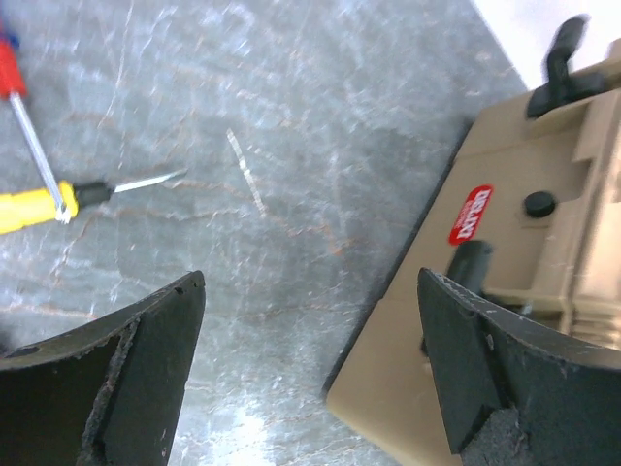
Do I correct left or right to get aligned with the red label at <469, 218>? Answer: right
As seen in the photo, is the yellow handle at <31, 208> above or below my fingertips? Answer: above
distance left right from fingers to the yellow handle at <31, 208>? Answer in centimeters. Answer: 14.5 cm to the left
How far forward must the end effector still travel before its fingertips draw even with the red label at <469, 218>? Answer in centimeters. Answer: ~15.3 cm
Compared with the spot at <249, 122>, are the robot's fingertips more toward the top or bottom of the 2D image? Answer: bottom
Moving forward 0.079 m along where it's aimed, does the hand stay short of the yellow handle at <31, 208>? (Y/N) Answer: N
